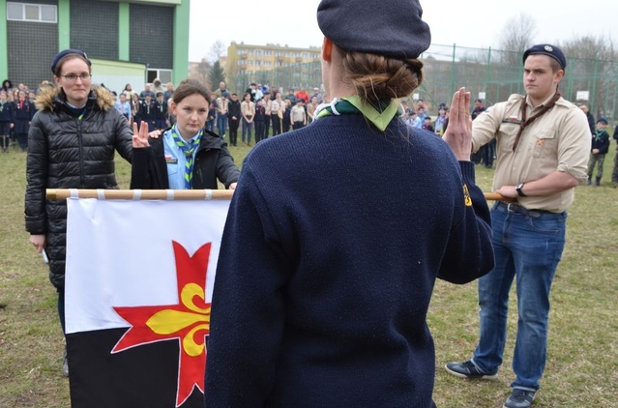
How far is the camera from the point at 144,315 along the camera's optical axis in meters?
3.14

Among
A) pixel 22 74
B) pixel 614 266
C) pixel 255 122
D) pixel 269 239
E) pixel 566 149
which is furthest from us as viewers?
pixel 22 74

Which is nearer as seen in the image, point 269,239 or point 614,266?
point 269,239

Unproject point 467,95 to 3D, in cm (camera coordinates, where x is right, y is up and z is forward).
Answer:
(50, 34, 192)

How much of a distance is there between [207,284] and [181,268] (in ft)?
0.55

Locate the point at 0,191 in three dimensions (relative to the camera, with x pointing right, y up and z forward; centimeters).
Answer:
(-606, 24, 1180)

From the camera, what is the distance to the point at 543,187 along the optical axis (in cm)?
376

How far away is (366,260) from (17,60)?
3476 cm

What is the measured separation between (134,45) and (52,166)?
31.6 meters

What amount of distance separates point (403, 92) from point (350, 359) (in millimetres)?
675

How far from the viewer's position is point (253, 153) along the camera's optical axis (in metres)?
1.48

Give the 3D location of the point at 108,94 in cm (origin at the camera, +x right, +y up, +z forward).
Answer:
(-139, 76, 417)

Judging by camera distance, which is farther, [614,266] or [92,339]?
[614,266]

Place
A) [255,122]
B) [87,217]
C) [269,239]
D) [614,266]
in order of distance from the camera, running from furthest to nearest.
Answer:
[255,122] > [614,266] > [87,217] > [269,239]

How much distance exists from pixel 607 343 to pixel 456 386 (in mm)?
1778

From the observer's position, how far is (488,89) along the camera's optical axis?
101 feet

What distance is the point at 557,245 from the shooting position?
387 cm

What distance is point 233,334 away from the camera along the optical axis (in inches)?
57.9

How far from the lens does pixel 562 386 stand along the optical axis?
4.52 m

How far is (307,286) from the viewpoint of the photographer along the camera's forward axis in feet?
4.83

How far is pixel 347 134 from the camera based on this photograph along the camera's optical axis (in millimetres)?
1469

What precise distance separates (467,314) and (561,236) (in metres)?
2.24

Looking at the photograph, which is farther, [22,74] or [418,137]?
[22,74]
